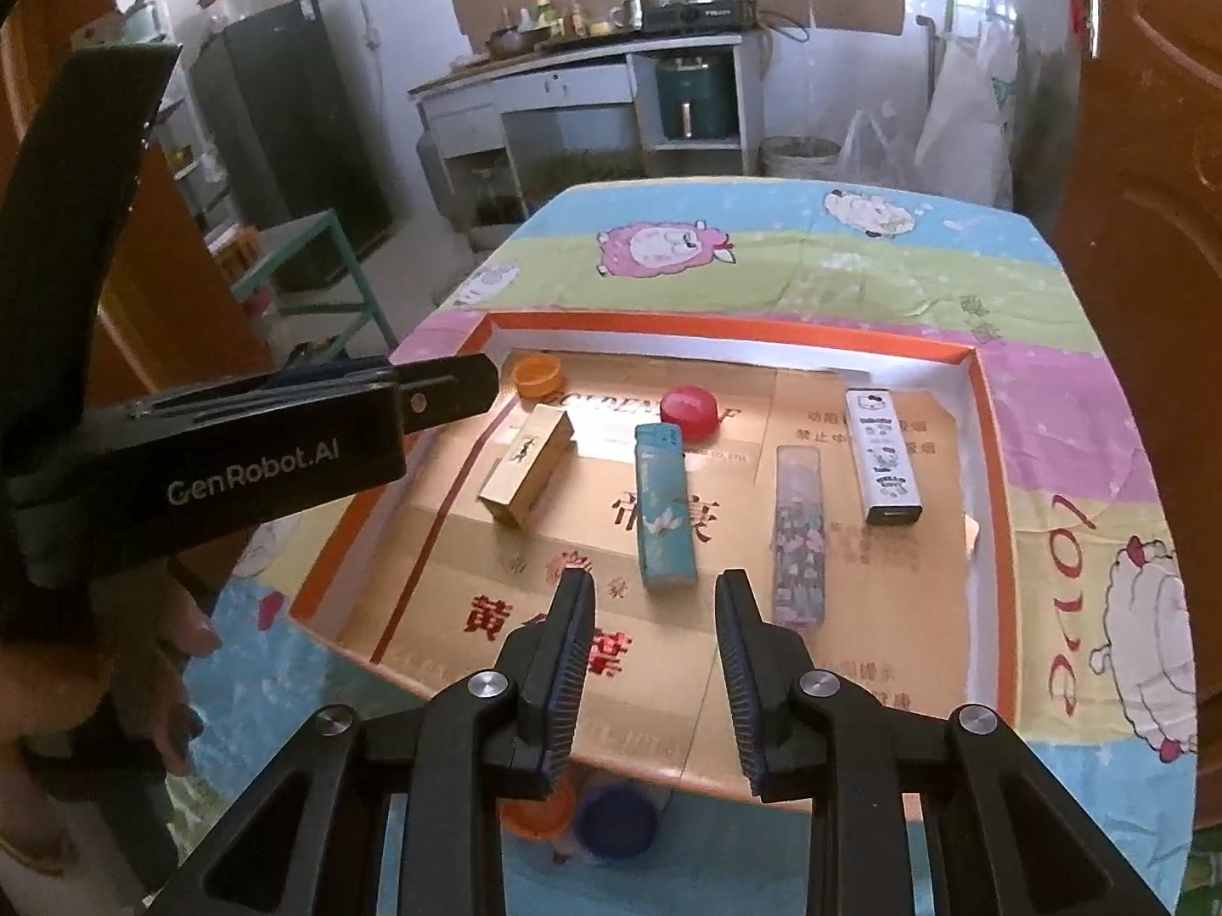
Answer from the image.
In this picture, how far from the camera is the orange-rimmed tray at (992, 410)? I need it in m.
0.213 meters

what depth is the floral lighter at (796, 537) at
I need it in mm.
199 millimeters

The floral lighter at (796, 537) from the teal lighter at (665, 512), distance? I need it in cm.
5.8 centimeters

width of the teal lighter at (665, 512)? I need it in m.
0.023 meters

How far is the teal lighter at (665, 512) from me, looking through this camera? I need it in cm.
22.4 centimeters

